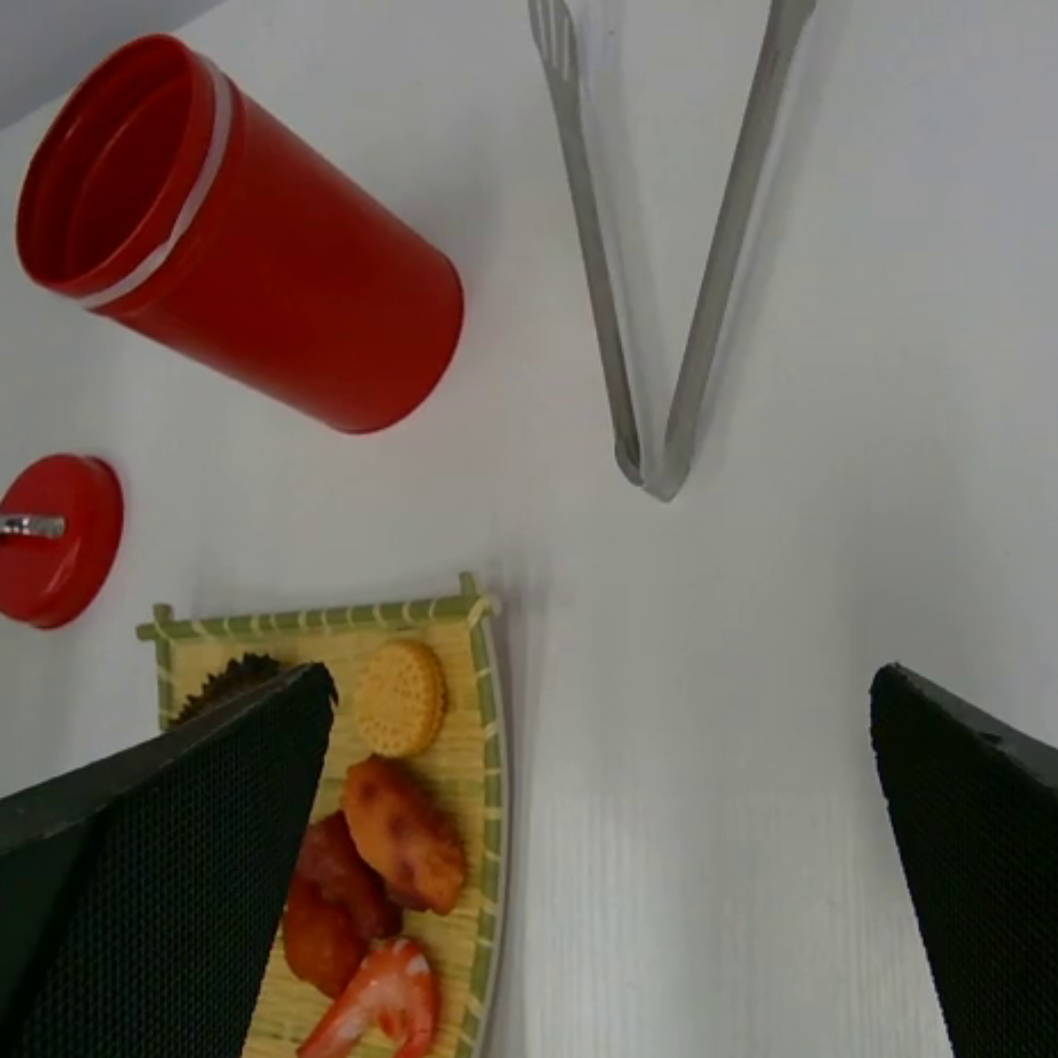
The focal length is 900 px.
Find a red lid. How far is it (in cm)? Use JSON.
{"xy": [55, 526], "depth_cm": 51.4}
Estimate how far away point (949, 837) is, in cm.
11.5
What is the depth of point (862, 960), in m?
0.281
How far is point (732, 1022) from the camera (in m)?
0.295
